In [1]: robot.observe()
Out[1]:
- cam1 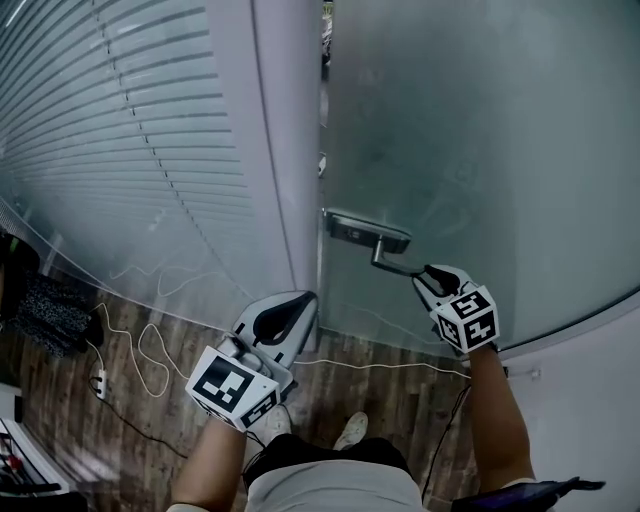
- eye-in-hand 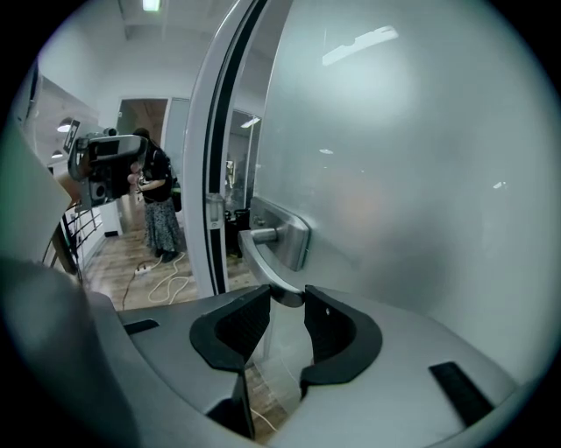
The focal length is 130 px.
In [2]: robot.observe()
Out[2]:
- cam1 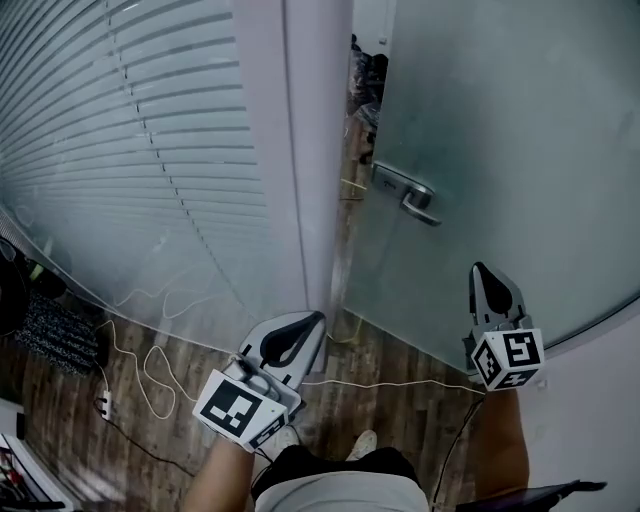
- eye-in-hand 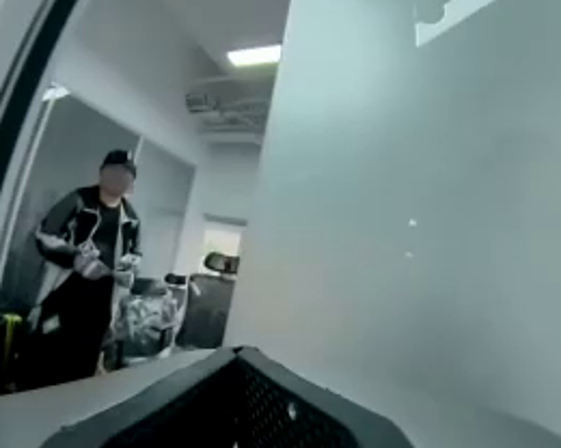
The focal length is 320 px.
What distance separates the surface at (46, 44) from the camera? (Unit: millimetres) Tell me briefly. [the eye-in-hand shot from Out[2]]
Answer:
In camera coordinates, the surface at (46, 44) has a depth of 207 millimeters.
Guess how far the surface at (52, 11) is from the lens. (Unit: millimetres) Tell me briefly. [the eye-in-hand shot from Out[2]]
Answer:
Measured from the camera, the surface at (52, 11) is 207 millimeters away.
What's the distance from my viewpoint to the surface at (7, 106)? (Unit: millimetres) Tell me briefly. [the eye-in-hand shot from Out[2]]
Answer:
Measured from the camera, the surface at (7, 106) is 192 millimeters away.
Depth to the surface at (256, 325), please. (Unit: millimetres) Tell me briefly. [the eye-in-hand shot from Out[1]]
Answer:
The distance from the camera to the surface at (256, 325) is 78 millimeters.
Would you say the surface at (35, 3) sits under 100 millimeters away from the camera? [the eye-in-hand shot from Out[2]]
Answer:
no
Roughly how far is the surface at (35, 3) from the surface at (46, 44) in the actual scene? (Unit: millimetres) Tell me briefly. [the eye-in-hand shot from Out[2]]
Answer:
As the crow flies, the surface at (35, 3) to the surface at (46, 44) is 39 millimeters.
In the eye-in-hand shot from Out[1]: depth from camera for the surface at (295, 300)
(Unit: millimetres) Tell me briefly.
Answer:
Looking through the camera, the surface at (295, 300) is about 94 millimeters away.
